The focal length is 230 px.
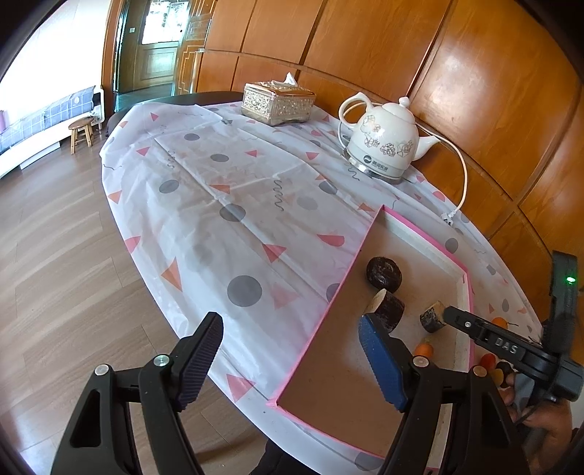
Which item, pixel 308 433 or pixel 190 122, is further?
pixel 190 122

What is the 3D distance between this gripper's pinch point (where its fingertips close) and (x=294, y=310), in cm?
7.1

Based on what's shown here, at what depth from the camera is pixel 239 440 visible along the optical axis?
474 mm

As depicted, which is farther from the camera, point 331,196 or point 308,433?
point 331,196

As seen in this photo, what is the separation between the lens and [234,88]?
81.4cm

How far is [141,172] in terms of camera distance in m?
0.27

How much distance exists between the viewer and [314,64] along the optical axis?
54.2 cm

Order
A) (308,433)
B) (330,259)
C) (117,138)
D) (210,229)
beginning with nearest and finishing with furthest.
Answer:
(308,433)
(210,229)
(330,259)
(117,138)

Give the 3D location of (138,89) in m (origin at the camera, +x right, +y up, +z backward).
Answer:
(-2.582, 2.787, -2.352)

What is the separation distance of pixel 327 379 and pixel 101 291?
0.84 metres

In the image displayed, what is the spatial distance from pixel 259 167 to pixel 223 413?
0.65 m

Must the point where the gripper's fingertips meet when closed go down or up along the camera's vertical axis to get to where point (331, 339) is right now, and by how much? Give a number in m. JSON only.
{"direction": "down", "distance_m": 0.042}

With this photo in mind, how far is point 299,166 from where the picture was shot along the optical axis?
36.8 centimetres

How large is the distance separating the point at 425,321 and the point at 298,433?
18.4cm

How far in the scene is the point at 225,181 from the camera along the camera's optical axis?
0.29 metres

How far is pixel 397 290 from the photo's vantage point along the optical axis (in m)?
0.25

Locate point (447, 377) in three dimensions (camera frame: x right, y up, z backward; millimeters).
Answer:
(59, -47, -59)

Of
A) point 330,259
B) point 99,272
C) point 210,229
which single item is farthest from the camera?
point 99,272

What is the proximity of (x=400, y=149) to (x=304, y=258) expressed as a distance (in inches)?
13.48

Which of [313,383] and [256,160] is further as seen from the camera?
[256,160]

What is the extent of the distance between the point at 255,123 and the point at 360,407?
0.56 m

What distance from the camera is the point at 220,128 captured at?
1.367 ft

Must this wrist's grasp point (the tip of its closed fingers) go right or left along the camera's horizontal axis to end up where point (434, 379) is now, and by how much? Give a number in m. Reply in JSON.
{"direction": "right", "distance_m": 0.050}

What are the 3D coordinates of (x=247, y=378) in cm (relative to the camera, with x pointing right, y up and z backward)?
(-3.6, -10.6, -16.7)

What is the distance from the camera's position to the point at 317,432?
0.358 feet

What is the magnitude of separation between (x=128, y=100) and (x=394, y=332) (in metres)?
3.73

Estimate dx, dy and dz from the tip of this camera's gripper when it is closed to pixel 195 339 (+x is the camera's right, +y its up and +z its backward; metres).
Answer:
(-0.040, -0.001, 0.047)
